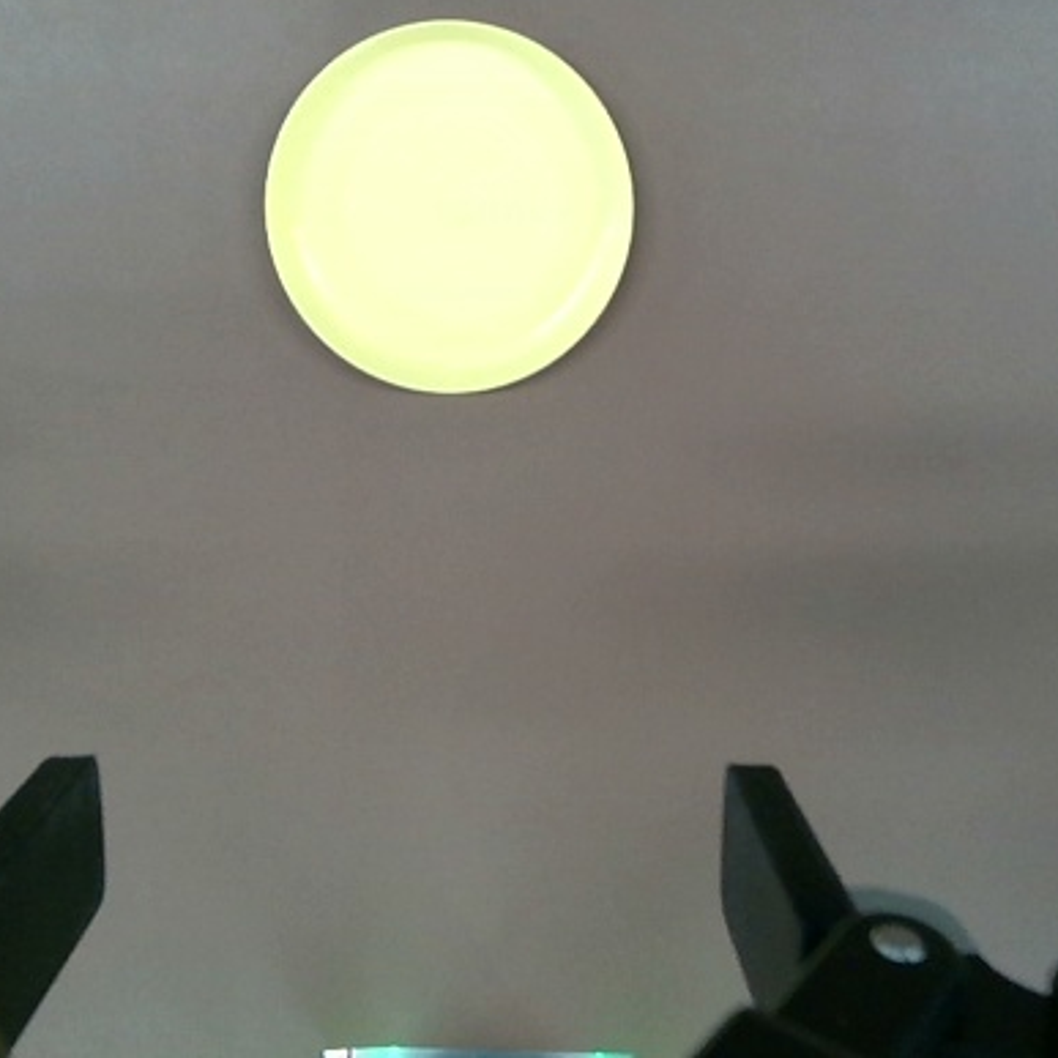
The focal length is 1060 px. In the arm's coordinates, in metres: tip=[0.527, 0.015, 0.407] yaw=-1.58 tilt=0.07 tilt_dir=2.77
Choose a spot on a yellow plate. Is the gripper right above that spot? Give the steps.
Yellow plate: at (446, 170)
Spot straight below the gripper: (484, 381)
Offset right in the picture: about -0.018 m
Offset up in the picture: about 0.108 m
Picture right, in the arm's axes = (cos(yaw), sin(yaw)) = (cos(-1.58), sin(-1.58)) = (-0.009, -1.000)
Picture up, in the arm's axes = (-sin(yaw), cos(yaw)) = (1.000, -0.009)
Move = offset right * picture right + offset up * picture up = -0.018 * (-0.009, -1.000) + 0.108 * (1.000, -0.009) = (0.108, 0.017) m
Target = tip + move = (0.527, 0.015) + (0.108, 0.017) = (0.635, 0.032) m
Length of the move = sqrt(0.108^2 + 0.017^2) = 0.109 m
Lined up (within 0.02 m)? 0.109 >= 0.02, so no
